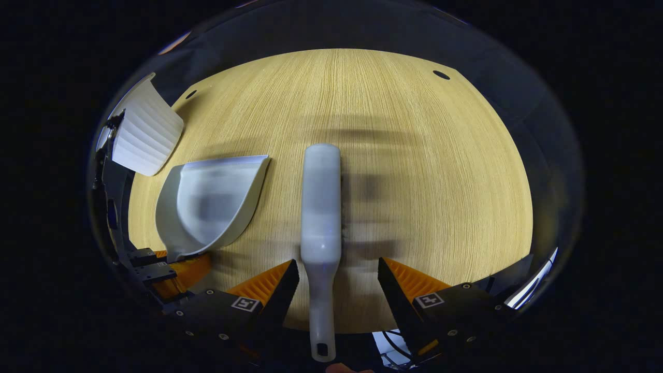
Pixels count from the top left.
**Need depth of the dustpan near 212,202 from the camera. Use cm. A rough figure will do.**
approximately 18 cm

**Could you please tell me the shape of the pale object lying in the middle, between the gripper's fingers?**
It is long and narrow, with a wider rounded upper part and a slimmer handle.

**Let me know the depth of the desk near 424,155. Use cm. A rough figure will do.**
approximately 19 cm

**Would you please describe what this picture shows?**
A fisheye view shows a grey dustpan and a long-handled grey brush on a wooden table, with a white ribbed container at the left and black and orange gripper fingers at the bottom.

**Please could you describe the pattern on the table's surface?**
The table has a fine, streaky wood grain pattern.

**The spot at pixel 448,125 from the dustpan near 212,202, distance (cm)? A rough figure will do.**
approximately 39 cm

